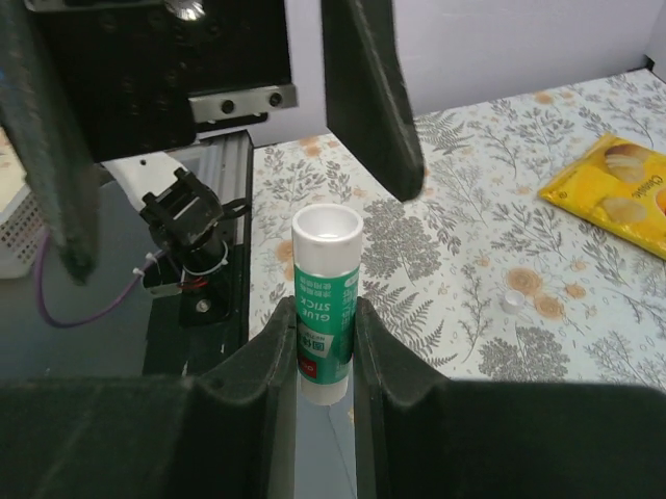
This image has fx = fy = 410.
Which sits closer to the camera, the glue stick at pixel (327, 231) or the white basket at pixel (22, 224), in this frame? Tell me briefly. That would be the glue stick.
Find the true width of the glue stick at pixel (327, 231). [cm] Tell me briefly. I'd put it at 1.8 cm.
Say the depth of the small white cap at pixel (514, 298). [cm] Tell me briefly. Estimated at 45.2 cm.
